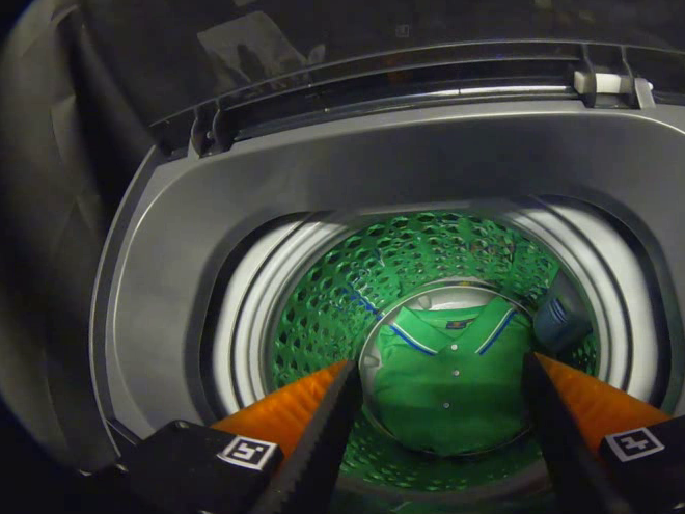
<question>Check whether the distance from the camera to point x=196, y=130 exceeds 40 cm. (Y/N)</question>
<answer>N.</answer>
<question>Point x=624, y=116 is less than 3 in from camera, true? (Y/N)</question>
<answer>N.</answer>
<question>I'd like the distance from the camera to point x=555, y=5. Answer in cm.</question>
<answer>9.3 cm, roughly.</answer>
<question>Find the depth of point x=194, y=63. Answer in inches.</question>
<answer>Point x=194, y=63 sits about 6.6 in away.</answer>
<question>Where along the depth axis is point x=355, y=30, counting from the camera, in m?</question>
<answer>Its depth is about 0.140 m.</answer>
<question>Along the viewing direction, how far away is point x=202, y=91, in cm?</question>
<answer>19.0 cm or so.</answer>
